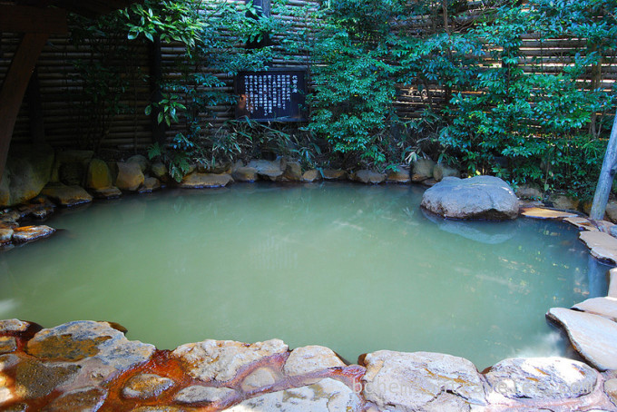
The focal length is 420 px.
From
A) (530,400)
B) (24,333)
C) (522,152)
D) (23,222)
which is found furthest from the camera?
(522,152)

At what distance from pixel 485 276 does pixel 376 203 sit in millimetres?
2486

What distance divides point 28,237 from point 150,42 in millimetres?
3812

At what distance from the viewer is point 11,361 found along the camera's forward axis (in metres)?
2.19

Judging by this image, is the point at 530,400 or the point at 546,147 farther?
the point at 546,147

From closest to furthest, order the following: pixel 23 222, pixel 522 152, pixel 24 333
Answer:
pixel 24 333 < pixel 23 222 < pixel 522 152

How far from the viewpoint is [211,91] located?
695cm

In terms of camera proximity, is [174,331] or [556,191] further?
[556,191]

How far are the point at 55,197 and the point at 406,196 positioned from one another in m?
4.79

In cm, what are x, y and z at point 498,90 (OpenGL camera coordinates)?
(265, 161, -589)

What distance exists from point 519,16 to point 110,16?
545 cm

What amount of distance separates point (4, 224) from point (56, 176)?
4.62 ft

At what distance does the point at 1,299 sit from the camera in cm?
311

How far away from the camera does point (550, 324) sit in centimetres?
284

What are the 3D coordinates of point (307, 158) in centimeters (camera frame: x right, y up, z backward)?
(-2, 81, -719)

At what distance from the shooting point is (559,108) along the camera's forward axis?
540 centimetres

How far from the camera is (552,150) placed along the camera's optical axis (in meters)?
5.65

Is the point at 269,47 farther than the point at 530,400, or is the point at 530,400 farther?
the point at 269,47

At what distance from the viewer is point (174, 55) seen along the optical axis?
6.91m

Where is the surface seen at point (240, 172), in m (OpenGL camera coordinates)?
(-1.13, 0.55, -7.05)

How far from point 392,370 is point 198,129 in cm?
556

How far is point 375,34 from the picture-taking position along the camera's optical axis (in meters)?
7.11

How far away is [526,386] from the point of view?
81.6 inches
